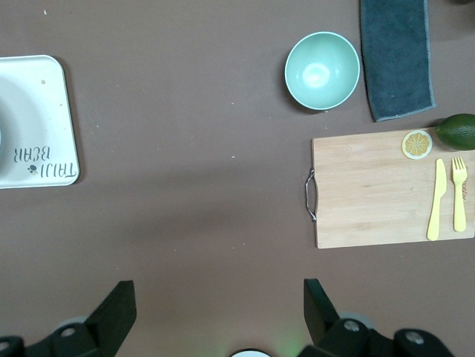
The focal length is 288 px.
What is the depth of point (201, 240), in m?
0.636
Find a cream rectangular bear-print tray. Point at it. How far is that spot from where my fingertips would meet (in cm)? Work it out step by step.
Where the fingertips would meet: pixel (220, 284), depth ≈ 16.4 cm
Cream rectangular bear-print tray: pixel (37, 123), depth ≈ 59.6 cm
Forward = object depth - fingertip depth = 59.6 - 16.4 = 43.2 cm
Right of the fingertips ≈ -41.2 cm
Down from the fingertips ≈ -17.8 cm
Straight-line distance = √(forward² + right² + down²) = √(43.2² + (-41.2)² + (-17.8)²) = 62.3 cm
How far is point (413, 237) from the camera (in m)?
0.606
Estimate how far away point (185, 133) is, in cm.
59.2
